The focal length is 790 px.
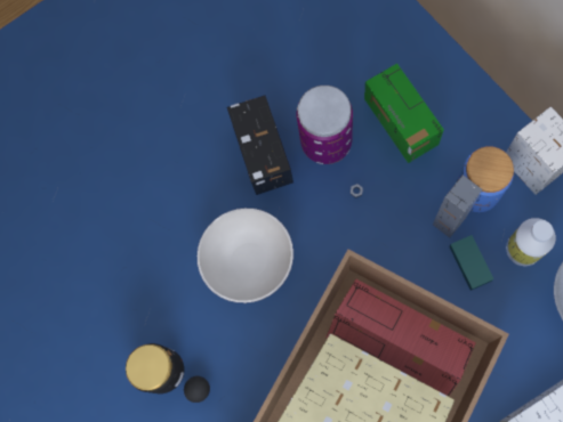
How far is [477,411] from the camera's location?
3.946 feet

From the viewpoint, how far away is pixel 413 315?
1.176 metres

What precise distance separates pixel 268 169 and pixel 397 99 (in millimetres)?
237

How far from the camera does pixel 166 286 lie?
50.79 inches

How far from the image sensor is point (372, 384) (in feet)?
3.555

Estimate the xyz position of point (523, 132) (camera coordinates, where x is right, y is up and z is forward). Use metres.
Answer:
(0.369, 0.119, 1.177)

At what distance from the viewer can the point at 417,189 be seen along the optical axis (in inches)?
51.10

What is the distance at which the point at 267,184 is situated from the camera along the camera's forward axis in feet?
4.197

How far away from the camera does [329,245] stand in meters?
1.286

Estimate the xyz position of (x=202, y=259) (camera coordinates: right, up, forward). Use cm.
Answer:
(-12.3, -7.6, 125.6)

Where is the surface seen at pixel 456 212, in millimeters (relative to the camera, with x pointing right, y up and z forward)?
(255, -3, 1139)

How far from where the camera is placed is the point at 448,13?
161.6 centimetres

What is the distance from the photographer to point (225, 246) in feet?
4.235
